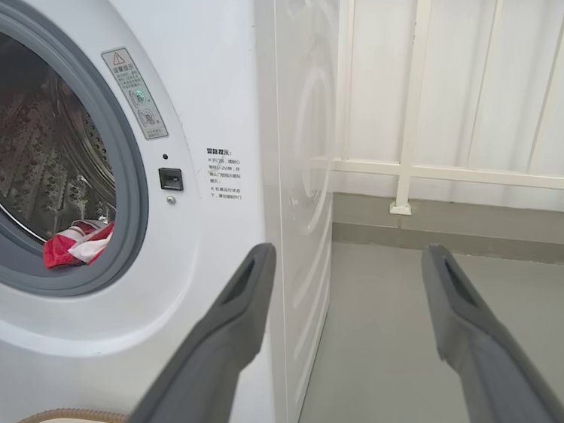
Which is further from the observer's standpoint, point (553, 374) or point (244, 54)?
point (553, 374)

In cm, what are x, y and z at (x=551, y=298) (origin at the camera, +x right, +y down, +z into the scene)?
(74.6, 24.2, 91.6)

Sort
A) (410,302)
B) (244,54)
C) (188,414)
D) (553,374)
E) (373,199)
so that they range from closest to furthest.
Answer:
(188,414) → (244,54) → (553,374) → (410,302) → (373,199)

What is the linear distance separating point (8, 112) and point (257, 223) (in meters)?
0.61

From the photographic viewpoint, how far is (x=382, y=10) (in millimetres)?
1146

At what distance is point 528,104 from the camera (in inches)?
43.58

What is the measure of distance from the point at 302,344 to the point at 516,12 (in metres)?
1.16

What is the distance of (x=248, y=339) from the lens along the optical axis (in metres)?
0.09

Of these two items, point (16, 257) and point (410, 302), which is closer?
point (16, 257)

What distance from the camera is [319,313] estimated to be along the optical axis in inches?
29.91

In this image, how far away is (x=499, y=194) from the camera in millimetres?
1294

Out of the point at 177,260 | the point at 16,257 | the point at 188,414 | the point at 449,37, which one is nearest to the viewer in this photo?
the point at 188,414

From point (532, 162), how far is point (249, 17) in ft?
3.86

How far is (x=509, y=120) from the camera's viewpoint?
1.14 m

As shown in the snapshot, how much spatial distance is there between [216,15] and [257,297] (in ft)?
0.90

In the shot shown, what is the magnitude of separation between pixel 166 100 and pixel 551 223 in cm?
132.9

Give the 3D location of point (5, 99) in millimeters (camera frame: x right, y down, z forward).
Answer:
(-481, -195, 714)

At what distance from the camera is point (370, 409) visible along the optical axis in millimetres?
654

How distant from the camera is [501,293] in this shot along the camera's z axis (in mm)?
951

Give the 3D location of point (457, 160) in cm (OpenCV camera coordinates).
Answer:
(61.7, -18.1, 123.7)

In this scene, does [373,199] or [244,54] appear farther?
[373,199]

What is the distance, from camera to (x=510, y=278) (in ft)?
3.34

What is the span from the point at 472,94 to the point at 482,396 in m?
1.31
